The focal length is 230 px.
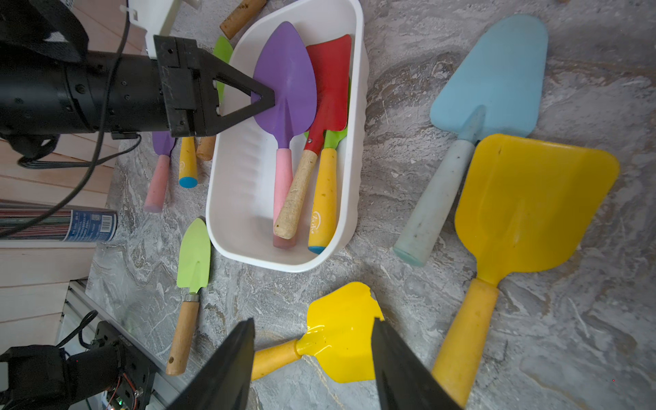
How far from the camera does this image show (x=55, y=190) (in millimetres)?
512

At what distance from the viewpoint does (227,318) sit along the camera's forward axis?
30.0 cm

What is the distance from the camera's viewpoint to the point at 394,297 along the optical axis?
0.209 metres

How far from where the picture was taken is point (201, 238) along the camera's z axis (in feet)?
1.117

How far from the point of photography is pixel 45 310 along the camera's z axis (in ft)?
1.734

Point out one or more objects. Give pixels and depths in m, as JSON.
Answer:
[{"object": "purple shovel", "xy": [287, 77], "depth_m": 0.244}, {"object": "small yellow shovel", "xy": [340, 333], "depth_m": 0.221}, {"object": "blue shovel", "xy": [492, 77], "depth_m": 0.189}, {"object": "larger yellow shovel", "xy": [532, 202], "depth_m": 0.165}, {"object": "yellow handle", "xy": [327, 199], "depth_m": 0.225}, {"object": "storage box", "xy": [241, 185], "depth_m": 0.286}]

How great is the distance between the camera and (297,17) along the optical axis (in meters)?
0.252

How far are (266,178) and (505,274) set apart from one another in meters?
0.255

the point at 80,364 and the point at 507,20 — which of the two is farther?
the point at 80,364

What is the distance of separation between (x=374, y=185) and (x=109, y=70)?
0.232 m

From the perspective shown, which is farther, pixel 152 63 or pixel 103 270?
pixel 103 270

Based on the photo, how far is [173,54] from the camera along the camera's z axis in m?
0.166

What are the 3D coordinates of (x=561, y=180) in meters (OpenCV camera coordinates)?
(0.167, -0.014, 0.155)

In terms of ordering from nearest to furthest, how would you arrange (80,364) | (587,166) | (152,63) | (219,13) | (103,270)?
1. (587,166)
2. (152,63)
3. (80,364)
4. (219,13)
5. (103,270)

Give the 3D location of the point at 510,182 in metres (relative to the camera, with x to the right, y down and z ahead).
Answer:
(0.147, -0.014, 0.171)

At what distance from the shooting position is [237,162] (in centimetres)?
28.1

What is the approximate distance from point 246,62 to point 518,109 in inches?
10.85

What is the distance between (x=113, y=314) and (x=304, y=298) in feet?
1.416
